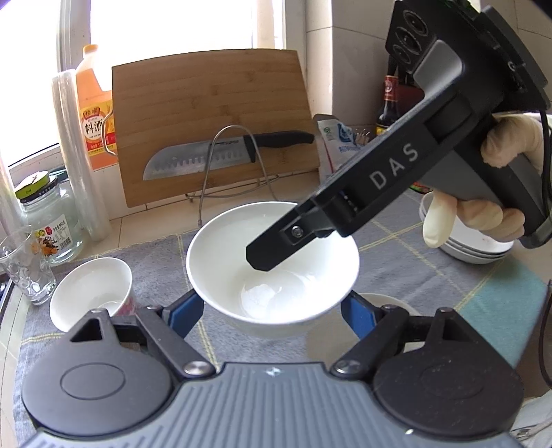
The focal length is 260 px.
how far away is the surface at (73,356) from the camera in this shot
4.9 cm
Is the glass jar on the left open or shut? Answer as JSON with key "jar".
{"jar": "shut"}
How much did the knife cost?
I can't tell the knife's price from the photo.
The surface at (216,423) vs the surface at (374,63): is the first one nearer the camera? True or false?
true
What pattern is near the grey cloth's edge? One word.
Striped
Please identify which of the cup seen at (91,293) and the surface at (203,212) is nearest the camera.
the cup seen at (91,293)
